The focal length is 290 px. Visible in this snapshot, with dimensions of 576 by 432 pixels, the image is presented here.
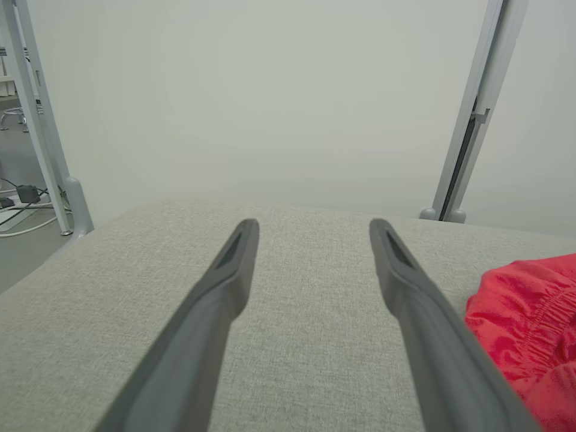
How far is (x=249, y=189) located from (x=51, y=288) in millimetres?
591

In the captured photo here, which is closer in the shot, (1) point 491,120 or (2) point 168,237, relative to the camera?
(2) point 168,237

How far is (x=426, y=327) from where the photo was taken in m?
0.063

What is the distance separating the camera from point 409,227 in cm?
42.5

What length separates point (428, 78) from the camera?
638mm

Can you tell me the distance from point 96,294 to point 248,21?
0.643m

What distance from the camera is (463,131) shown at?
0.673 metres

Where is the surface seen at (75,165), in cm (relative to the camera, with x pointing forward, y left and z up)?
(94.5, 63.8, 15.0)

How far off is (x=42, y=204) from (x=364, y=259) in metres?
1.449

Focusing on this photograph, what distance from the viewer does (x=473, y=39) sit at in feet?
1.919

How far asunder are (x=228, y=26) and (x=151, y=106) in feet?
0.954

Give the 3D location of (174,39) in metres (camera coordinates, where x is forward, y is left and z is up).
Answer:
(0.723, 0.265, 0.415)

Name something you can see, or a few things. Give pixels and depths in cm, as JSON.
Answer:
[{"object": "garment", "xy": [540, 305], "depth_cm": 20.7}]

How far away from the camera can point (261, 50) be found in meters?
0.692

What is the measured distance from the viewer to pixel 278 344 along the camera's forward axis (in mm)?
232

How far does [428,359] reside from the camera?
0.193 feet

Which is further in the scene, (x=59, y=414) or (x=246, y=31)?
(x=246, y=31)

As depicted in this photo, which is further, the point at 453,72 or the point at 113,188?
the point at 113,188
